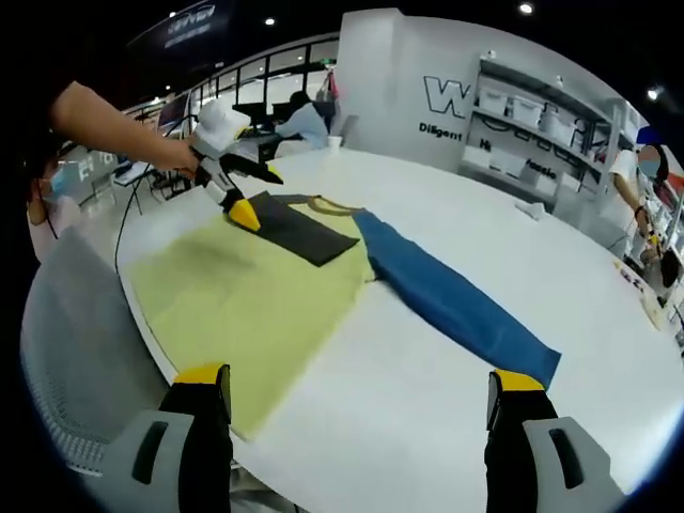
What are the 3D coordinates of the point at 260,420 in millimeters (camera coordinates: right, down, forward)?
(-82, 133, 149)

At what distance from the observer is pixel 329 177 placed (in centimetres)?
66.3

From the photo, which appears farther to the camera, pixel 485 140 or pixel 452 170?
pixel 452 170

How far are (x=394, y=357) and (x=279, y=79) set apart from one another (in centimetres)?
473.9

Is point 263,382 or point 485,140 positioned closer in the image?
point 263,382

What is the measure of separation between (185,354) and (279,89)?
15.243ft

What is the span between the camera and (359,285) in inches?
11.50

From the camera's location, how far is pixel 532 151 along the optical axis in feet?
5.593

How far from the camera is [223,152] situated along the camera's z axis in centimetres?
24.5

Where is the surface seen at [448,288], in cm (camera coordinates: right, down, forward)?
(13.3, 3.0, 30.4)

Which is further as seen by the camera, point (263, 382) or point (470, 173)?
point (470, 173)

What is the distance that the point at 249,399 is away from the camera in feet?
0.537

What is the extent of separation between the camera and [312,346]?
21.9 cm

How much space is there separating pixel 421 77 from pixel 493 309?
9.313 feet

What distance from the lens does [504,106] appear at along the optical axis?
4.236 feet

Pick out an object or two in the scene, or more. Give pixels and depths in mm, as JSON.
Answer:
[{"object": "black sleeve", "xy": [299, 229], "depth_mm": 394}, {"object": "blue sleeve", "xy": [459, 302], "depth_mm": 283}]

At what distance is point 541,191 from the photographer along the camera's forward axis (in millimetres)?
1514

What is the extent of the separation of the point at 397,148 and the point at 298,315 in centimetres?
276.6
